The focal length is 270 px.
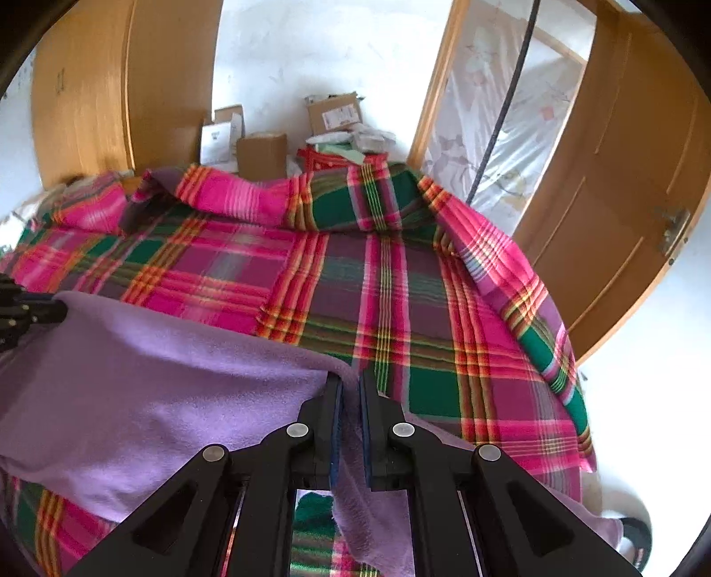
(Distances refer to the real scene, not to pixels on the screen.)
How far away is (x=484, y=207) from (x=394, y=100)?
0.879 metres

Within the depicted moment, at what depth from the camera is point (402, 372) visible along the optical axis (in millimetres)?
176

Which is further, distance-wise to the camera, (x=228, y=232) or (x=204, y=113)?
(x=204, y=113)

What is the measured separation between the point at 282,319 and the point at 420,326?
10.3 cm

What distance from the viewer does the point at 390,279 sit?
235 mm

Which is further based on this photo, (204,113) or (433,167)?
(433,167)

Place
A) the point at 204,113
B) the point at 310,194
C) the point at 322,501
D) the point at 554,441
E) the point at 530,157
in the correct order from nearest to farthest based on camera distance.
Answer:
the point at 322,501 → the point at 554,441 → the point at 310,194 → the point at 204,113 → the point at 530,157

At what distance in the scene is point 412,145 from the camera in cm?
102.5

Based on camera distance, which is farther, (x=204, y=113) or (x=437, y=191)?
(x=204, y=113)

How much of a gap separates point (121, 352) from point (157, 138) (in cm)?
101.4

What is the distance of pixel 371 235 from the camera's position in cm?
27.2

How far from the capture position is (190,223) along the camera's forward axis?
0.793ft

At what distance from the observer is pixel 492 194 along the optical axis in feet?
4.564

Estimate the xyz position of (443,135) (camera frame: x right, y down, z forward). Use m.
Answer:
(0.466, -0.887, 1.180)

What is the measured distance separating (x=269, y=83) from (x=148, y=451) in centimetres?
129.8

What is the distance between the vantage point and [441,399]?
16.7 cm

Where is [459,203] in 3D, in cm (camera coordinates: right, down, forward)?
(9.4, -9.1, 22.2)

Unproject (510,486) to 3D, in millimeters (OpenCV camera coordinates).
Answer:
(38, 44, 48)

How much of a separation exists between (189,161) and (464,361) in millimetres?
1286

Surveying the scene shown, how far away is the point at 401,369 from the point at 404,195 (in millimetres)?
147

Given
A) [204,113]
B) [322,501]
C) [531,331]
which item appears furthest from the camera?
[204,113]

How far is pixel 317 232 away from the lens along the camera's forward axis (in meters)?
0.259

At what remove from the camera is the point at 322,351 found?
0.579 feet
